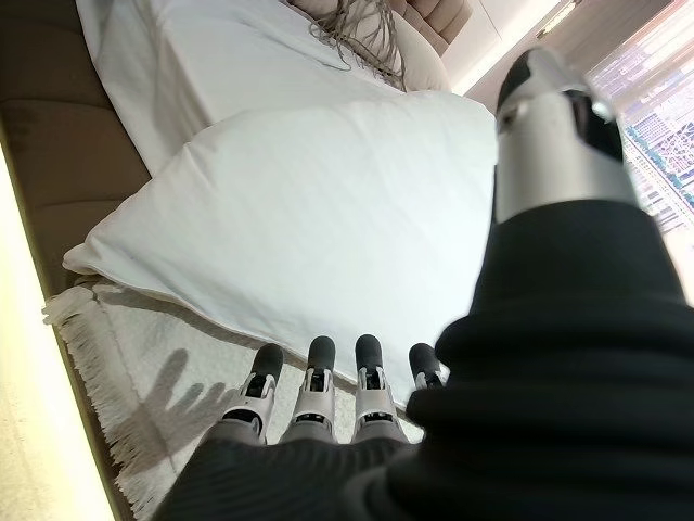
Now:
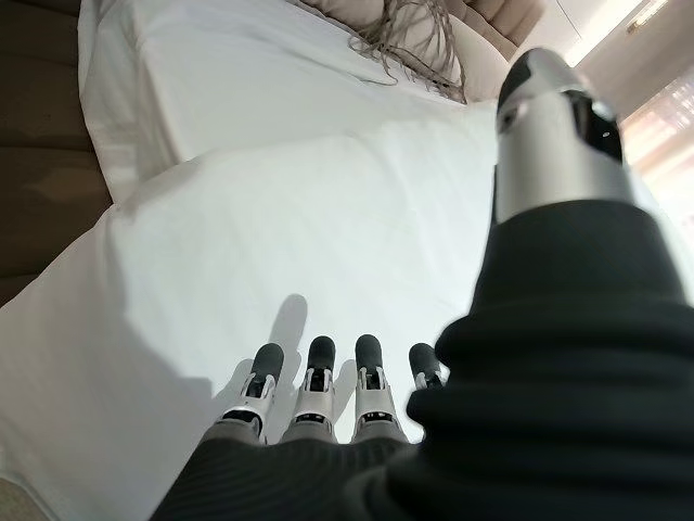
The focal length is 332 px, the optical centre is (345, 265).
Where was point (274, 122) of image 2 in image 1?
[268, 95]
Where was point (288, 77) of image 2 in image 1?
[271, 59]
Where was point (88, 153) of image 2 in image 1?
[108, 110]
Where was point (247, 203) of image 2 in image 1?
[276, 148]
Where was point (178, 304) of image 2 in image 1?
[250, 201]
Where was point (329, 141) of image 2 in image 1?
[318, 112]
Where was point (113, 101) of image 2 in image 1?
[129, 67]
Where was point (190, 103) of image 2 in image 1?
[207, 75]
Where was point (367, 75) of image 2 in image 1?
[327, 60]
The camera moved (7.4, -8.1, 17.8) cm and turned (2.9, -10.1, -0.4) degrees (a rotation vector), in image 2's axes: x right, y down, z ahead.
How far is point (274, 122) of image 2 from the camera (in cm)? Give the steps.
In image 1: (268, 95)
Lens distortion: small
With the camera's turn undone = (268, 95) rotated by (-2.9, 10.1, 0.4) degrees = (330, 119)
Disparity in x = 330 - 274 = 56 px
Pixels from centre = 330 - 345 = -15 px
Depth = (focal length * move right - pixels from centre * move ahead) / disparity = (332 * 7.4 - (-15) * 17.8) / 56 = (2456.8 - (-267)) / 56 = 2723.8 / 56 = 48.6 cm
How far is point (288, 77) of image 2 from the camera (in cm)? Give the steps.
In image 1: (271, 59)
Lens distortion: small
With the camera's turn undone = (271, 59) rotated by (-2.9, 10.1, 0.4) degrees = (333, 86)
Disparity in x = 333 - 288 = 45 px
Pixels from centre = 333 - 345 = -12 px
Depth = (focal length * move right - pixels from centre * move ahead) / disparity = (332 * 7.4 - (-12) * 17.8) / 45 = (2456.8 - (-213.6)) / 45 = 2670.4 / 45 = 59.3 cm
